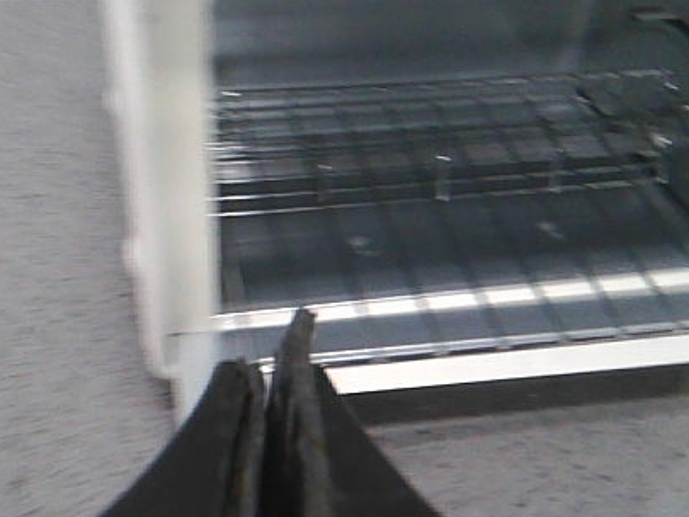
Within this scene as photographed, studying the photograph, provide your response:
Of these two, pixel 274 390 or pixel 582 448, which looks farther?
pixel 582 448

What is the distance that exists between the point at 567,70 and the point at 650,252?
0.509ft

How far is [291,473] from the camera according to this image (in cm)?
9.6

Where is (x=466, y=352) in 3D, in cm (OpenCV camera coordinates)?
(4.8, 3.7, 33.8)

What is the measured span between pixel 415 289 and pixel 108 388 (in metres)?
0.143

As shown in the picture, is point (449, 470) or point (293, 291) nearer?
point (449, 470)

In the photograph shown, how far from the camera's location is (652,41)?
46.7 cm

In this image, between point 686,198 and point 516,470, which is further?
point 686,198

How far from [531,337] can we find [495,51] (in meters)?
0.222

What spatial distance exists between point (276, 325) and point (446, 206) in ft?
0.462

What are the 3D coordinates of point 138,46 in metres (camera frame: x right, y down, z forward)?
(-0.059, -0.061, 0.234)

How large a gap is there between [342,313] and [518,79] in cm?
24.8

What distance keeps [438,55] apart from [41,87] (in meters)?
0.251

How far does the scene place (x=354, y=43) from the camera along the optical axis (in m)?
0.479

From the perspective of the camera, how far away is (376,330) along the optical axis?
0.337 metres

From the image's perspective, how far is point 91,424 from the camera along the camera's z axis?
33.6cm

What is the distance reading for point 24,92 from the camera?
515 millimetres

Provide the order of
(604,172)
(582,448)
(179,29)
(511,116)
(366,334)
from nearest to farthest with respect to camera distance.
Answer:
(179,29) → (366,334) → (582,448) → (604,172) → (511,116)

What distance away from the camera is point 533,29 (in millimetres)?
501

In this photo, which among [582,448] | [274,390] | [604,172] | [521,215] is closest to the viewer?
[274,390]

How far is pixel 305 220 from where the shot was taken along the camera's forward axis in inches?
16.29

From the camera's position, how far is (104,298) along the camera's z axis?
389mm

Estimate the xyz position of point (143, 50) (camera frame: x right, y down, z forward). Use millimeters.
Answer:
(-58, -60, 236)
